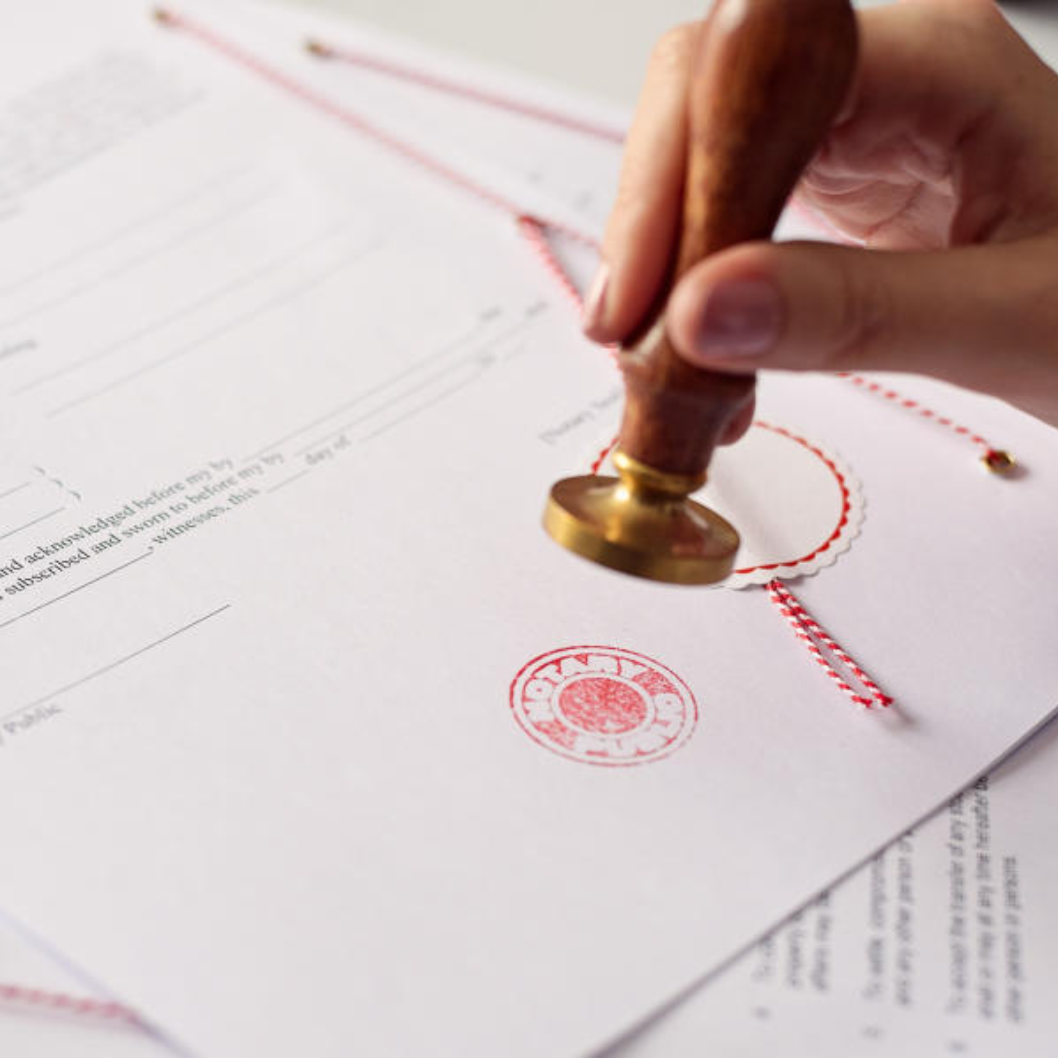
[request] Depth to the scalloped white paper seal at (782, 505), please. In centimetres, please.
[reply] 42.5 cm
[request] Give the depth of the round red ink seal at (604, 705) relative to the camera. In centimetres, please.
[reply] 38.7 cm
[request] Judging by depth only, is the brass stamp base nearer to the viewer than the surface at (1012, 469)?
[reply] yes
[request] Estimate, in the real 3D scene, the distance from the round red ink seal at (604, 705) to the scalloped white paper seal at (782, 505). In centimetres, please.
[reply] 6.3 cm
